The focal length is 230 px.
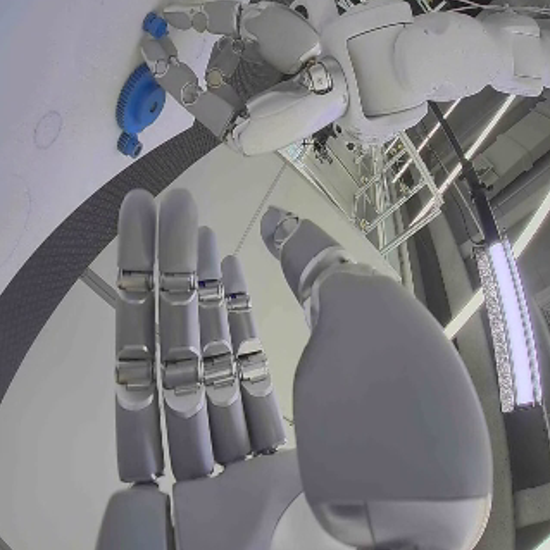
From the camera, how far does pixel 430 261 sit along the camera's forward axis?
206.4cm

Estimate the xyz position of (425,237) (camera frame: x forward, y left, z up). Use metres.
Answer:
(2.232, -1.635, 0.380)

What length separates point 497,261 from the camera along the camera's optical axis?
17.25 inches

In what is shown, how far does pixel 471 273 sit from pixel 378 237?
3.194 ft

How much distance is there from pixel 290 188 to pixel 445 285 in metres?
1.791

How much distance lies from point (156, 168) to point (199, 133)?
0.403 ft

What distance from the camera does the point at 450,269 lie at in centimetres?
185.9

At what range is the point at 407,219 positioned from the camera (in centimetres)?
236.9

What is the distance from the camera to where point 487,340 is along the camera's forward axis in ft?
4.308

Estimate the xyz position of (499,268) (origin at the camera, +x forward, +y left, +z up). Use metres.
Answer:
(0.431, -0.577, 0.037)

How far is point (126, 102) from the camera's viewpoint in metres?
0.170

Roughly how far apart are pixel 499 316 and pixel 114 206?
0.787 metres

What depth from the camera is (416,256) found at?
7.271 feet

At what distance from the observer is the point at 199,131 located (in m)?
0.416

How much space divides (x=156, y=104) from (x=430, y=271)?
2472 mm

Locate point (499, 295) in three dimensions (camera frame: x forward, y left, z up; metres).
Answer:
(0.410, -0.554, -0.020)

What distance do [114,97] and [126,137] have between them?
4.4 centimetres

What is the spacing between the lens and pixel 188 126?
35.7 centimetres
